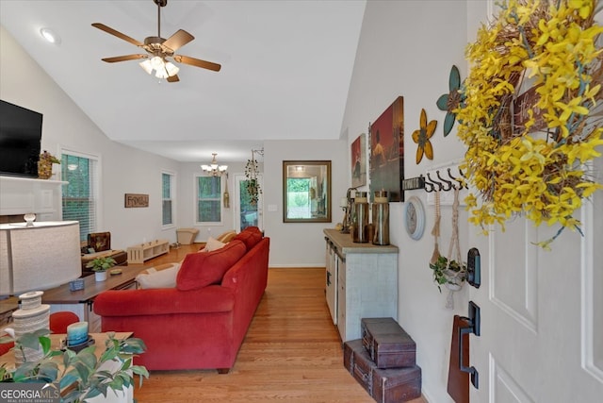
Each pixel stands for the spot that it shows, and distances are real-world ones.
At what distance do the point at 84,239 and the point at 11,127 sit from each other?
214 cm

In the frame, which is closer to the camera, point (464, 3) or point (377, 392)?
point (464, 3)

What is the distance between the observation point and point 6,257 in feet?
3.12

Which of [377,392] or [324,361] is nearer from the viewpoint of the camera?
[377,392]

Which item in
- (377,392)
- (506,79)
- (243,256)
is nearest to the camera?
(506,79)

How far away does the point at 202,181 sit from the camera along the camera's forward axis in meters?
8.15

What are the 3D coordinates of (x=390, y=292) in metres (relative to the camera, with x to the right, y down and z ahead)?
(0.72, 0.74, 2.21)

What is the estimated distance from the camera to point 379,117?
2.66 meters

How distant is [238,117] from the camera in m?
4.72

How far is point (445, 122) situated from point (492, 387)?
121 cm

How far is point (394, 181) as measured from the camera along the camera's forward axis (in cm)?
226

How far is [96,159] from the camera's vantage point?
488 centimetres

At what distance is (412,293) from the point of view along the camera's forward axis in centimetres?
193

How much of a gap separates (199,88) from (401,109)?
3294 millimetres

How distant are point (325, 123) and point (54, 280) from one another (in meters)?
4.40

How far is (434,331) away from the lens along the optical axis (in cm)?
162

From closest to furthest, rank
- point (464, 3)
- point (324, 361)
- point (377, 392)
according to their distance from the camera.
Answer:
point (464, 3), point (377, 392), point (324, 361)

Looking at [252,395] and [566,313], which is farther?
[252,395]

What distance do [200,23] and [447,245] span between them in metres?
3.59

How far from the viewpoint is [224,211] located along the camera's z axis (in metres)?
8.11

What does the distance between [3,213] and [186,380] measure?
2956mm

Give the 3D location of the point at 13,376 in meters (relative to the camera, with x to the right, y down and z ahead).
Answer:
(-0.66, 0.40, 0.63)

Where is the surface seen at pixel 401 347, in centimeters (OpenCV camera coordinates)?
(68, 99, 184)
